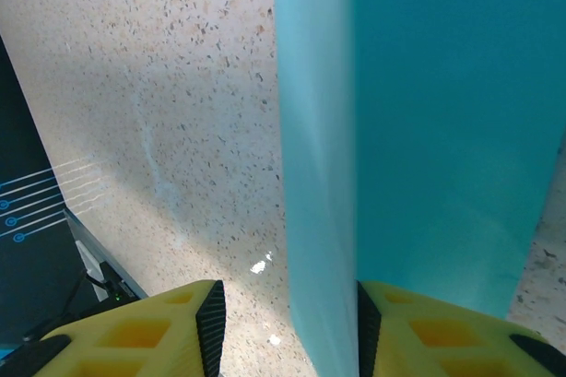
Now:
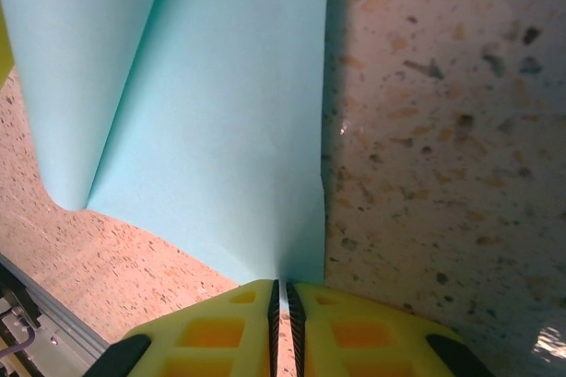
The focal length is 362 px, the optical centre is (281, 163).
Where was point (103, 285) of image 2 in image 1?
[261, 359]
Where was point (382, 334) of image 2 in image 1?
on the gripper
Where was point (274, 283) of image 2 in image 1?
on the gripper
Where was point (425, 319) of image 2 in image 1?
on the gripper
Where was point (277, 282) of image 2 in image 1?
on the gripper
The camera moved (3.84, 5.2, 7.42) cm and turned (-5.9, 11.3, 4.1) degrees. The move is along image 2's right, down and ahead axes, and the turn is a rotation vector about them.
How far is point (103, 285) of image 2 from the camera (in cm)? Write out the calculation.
Match in image 1: (261, 359)
Lens distortion: small
Corrected for the turn = (261, 359) rotated by (5.9, -11.3, -4.1) degrees = (203, 321)
Parallax in x = 203 − 103 = 100 px
Pixels from centre = 203 − 281 = -78 px
Depth = (focal length × move right − pixels from centre × move ahead) / parallax = (362 × 3.84 − (-78) × 7.42) / 100 = (1390.08 − (-578.76)) / 100 = 1968.84 / 100 = 19.7 cm
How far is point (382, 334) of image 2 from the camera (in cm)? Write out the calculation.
Match in image 1: it moves with the camera, so can't triangulate
Depth by eye ≈ 6.9 cm
